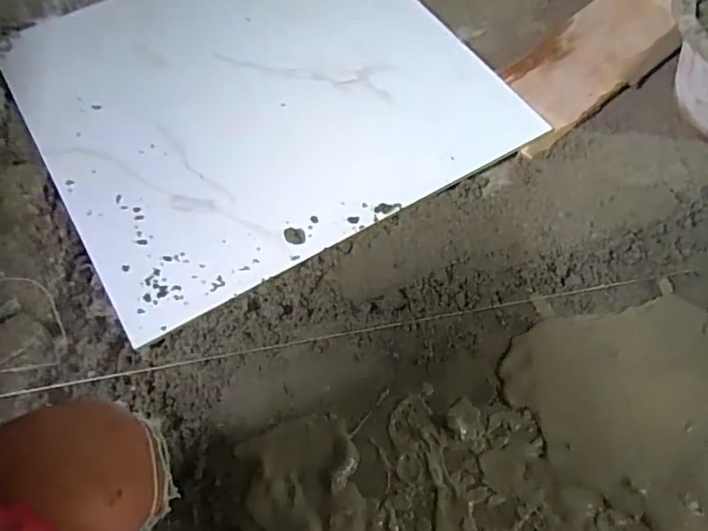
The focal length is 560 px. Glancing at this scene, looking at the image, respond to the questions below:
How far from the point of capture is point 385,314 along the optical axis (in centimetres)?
62.5

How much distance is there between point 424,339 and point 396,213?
17.8 centimetres

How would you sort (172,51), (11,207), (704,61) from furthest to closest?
(172,51)
(11,207)
(704,61)

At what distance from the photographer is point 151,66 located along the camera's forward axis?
0.87 meters

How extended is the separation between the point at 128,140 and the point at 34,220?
0.16m

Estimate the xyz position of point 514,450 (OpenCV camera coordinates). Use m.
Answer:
(0.161, 0.185, 0.539)

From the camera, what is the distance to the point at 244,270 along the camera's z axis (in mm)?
674

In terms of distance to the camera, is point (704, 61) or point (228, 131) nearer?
point (704, 61)

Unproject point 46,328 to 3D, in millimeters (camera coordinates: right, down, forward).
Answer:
(-375, 80, 705)

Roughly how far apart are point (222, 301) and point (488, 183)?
37.2cm

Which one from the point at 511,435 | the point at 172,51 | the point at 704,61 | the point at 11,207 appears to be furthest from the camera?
the point at 172,51

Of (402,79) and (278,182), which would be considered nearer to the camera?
(278,182)

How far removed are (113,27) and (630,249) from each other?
0.83m

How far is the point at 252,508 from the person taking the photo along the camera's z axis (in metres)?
0.54

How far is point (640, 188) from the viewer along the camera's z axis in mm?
713

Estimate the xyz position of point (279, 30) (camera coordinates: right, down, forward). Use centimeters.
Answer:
(-11.0, -35.3, 89.9)

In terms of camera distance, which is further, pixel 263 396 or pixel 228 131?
pixel 228 131

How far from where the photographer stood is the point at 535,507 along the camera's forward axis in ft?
1.67

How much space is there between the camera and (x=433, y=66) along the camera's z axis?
834 mm

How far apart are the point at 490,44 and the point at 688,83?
30.5 cm

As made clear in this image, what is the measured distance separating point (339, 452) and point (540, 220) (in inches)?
14.75

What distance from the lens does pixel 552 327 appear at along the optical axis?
23.72 inches

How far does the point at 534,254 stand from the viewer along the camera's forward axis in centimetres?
66.0
